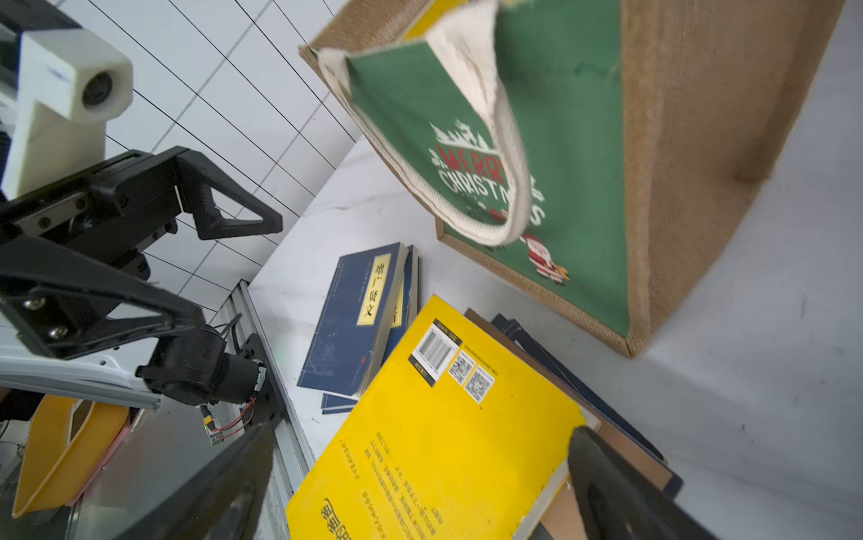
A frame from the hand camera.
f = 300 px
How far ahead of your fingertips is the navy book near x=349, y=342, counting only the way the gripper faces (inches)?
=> The navy book near x=349, y=342: 9.1 inches.
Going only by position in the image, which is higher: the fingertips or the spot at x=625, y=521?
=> The fingertips are higher in the image.
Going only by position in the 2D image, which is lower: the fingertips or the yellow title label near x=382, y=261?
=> In the 2D image, the fingertips appear lower than the yellow title label near x=382, y=261.
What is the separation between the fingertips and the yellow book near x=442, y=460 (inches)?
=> The yellow book near x=442, y=460 is 4.6 inches away.
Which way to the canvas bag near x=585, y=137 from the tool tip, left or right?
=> Right.
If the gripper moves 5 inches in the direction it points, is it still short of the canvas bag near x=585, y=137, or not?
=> no
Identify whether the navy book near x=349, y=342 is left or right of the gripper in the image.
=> Left.
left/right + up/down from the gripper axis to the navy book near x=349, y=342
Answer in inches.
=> Move 3.5 inches left and 6.0 inches down.
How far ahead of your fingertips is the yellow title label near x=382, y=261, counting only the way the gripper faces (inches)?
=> The yellow title label near x=382, y=261: 11.9 inches.
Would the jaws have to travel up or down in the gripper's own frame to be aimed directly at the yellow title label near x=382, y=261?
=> The gripper should go down.
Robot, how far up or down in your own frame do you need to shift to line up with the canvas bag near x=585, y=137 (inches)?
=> Jog 3.1 inches up.
